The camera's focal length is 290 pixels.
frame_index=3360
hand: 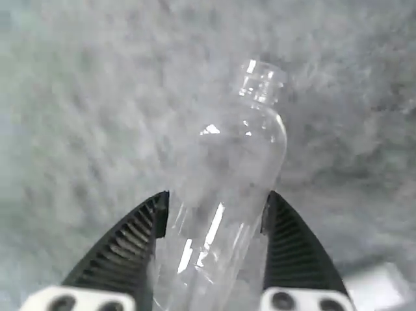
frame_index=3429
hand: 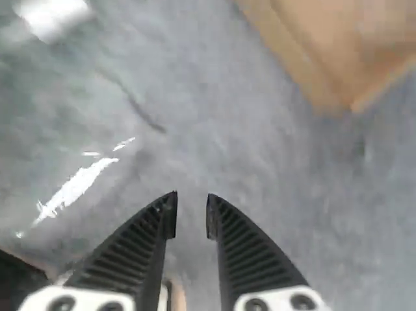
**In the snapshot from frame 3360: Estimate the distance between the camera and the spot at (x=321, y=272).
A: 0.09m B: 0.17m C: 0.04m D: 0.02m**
A

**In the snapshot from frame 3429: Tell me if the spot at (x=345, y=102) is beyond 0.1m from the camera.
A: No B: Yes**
B

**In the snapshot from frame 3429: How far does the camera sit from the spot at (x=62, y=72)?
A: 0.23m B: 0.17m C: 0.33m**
A

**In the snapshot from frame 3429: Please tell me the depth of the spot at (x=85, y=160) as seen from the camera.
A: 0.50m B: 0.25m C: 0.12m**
B

